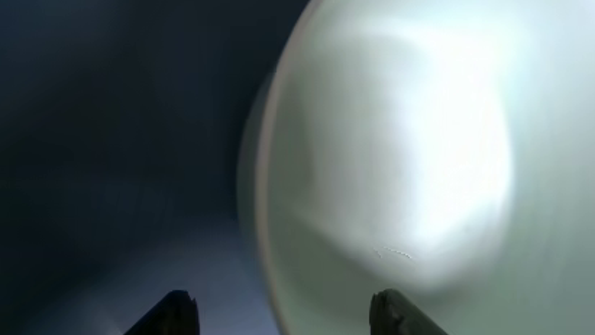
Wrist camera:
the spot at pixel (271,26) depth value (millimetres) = 132
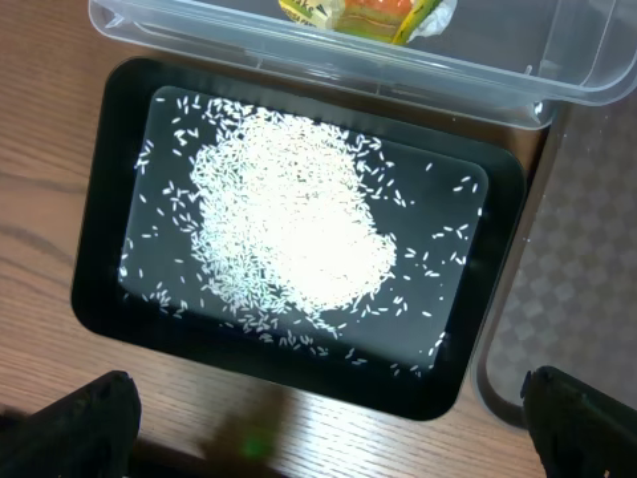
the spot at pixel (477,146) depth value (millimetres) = 292
